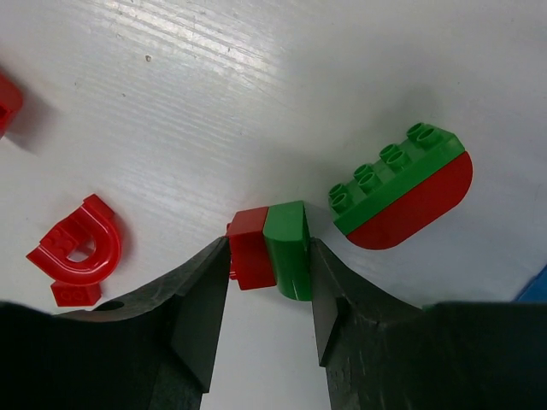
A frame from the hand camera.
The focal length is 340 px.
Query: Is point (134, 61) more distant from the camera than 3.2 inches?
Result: Yes.
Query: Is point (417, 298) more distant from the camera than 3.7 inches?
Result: Yes.
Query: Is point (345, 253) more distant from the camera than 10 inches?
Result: No.
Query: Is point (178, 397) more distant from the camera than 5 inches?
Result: No.
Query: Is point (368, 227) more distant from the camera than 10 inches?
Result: No.
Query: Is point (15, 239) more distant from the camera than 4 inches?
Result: Yes.
